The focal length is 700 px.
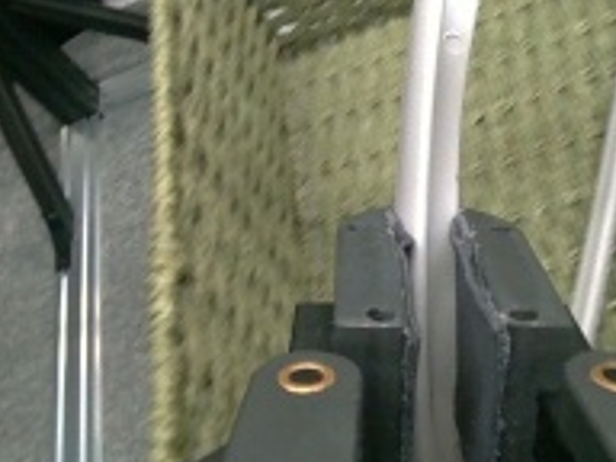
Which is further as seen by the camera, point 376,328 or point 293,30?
point 293,30

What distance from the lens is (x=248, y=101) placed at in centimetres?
29.4

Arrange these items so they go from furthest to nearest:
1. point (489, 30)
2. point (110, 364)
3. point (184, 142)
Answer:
point (110, 364)
point (489, 30)
point (184, 142)

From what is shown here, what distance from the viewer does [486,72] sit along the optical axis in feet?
1.016

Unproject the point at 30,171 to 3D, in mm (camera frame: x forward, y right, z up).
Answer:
(1224, -473, 102)

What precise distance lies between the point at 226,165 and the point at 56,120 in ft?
4.161

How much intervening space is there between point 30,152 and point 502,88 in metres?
1.077

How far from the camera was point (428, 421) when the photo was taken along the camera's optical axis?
9.2 centimetres

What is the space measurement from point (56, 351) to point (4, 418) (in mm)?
125

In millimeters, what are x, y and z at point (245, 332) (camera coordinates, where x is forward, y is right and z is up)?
(208, -18, -30)

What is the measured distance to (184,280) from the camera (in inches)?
7.14

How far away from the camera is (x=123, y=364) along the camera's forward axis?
3.573 ft

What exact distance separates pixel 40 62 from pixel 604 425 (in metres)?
1.340

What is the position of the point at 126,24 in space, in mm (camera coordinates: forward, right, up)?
(1262, -321, 369)

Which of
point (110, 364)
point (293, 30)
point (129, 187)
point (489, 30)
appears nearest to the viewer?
point (489, 30)

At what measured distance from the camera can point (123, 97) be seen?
1.381 m

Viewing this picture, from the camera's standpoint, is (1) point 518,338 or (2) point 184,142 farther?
(2) point 184,142

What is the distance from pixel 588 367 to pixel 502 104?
9.65 inches

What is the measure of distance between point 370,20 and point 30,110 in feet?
4.097

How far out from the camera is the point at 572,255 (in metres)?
0.255

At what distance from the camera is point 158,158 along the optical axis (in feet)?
0.645

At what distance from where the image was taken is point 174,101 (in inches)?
8.37

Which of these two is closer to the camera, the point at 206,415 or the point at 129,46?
the point at 206,415
